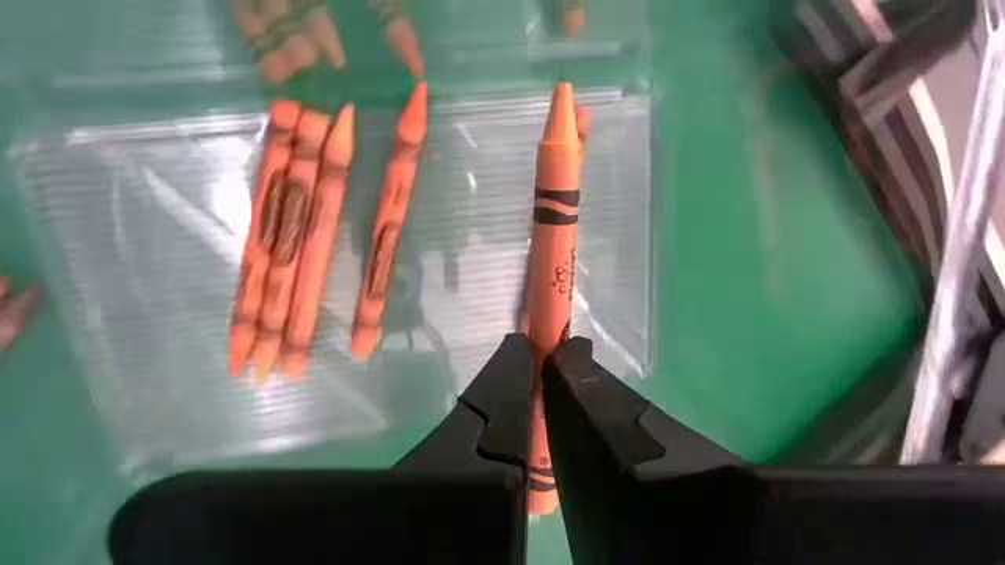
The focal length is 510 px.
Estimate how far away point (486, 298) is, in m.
0.191
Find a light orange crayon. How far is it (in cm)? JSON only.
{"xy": [285, 110], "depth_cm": 15.6}
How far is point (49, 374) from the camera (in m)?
0.168
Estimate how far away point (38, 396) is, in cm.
17.0
